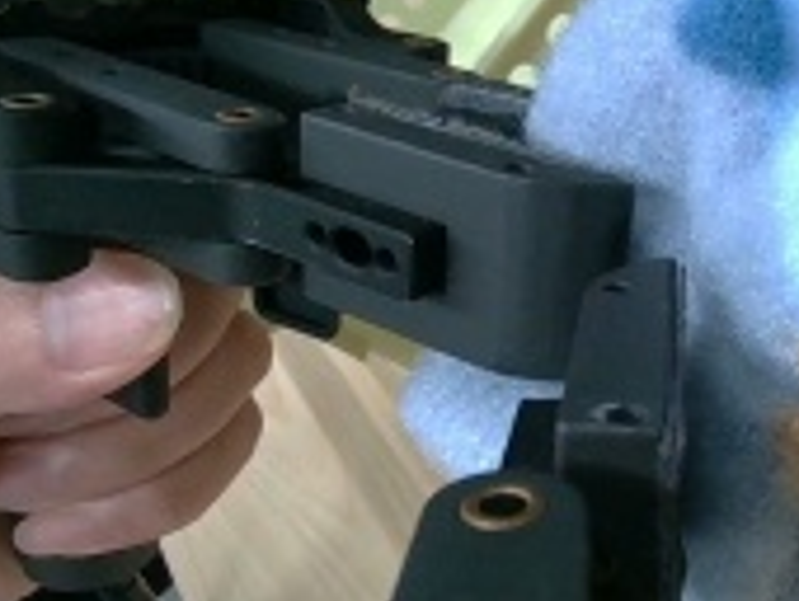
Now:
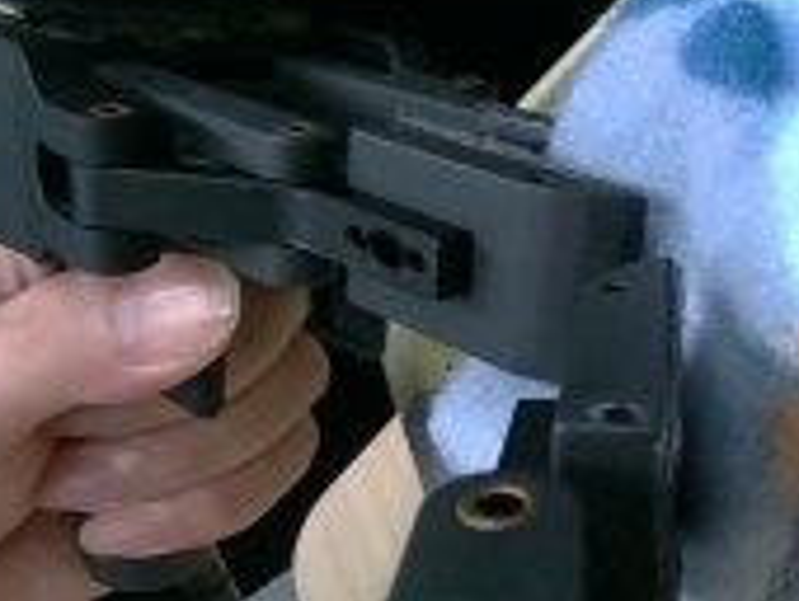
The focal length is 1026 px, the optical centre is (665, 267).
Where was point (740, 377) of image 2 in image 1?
moved
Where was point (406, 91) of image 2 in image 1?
moved
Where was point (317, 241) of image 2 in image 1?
moved
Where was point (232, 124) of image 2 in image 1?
moved
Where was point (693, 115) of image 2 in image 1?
moved
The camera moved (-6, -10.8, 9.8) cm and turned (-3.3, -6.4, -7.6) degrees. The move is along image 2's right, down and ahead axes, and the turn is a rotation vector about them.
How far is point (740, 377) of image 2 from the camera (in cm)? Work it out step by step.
Same point in image 1: it moved, so can't triangulate
Depth by eye: about 10.1 cm
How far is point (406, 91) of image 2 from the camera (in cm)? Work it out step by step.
Same point in image 1: it moved, so can't triangulate
Depth by eye: about 17.0 cm
